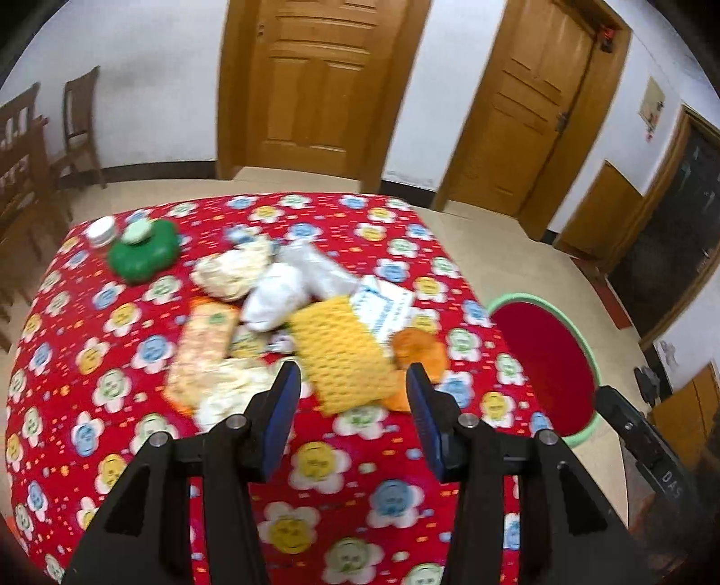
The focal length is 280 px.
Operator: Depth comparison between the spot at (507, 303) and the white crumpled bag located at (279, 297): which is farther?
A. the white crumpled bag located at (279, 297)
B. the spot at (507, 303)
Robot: B. the spot at (507, 303)
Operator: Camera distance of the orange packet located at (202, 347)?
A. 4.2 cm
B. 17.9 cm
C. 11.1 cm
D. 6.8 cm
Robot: B. 17.9 cm
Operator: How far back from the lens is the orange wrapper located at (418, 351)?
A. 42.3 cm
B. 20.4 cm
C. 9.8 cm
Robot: B. 20.4 cm
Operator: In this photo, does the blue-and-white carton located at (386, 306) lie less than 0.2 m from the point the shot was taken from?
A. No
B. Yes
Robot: A. No
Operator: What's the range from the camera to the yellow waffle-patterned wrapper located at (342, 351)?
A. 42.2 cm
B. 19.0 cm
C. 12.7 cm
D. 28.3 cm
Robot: B. 19.0 cm
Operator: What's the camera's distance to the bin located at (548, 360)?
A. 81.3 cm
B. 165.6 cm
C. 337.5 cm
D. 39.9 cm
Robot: D. 39.9 cm
